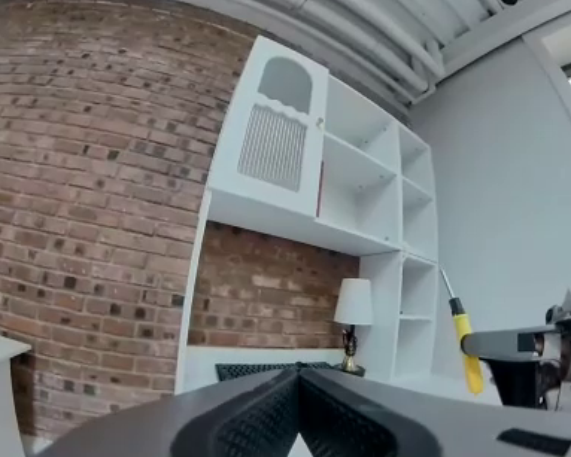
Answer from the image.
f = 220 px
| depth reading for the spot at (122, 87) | 76.3 cm. |
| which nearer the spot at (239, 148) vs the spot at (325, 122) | The spot at (239, 148). |
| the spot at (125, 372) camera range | 56.9 cm. |
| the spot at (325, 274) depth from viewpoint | 98.0 cm. |
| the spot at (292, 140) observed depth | 66.3 cm. |
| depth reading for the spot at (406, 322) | 92.9 cm. |
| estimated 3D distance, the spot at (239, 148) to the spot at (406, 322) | 101.6 cm. |
